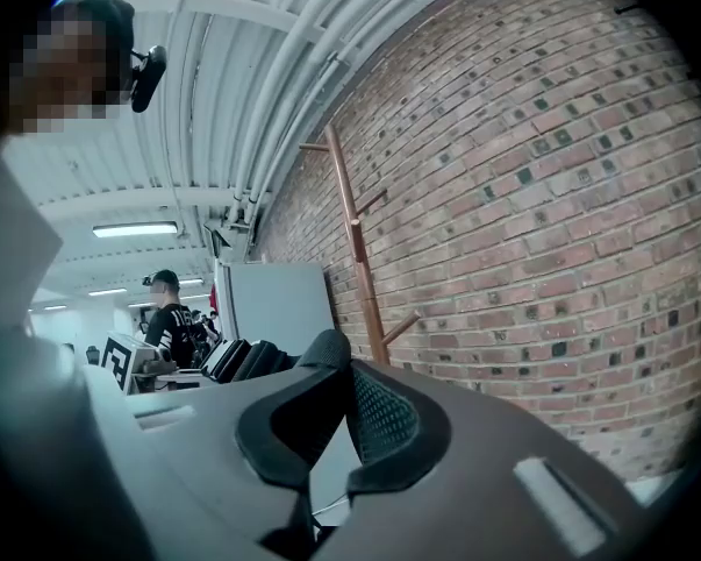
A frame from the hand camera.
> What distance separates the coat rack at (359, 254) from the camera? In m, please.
About 0.33 m.
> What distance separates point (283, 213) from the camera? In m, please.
About 1.62 m.
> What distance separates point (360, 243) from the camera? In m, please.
About 0.31 m.
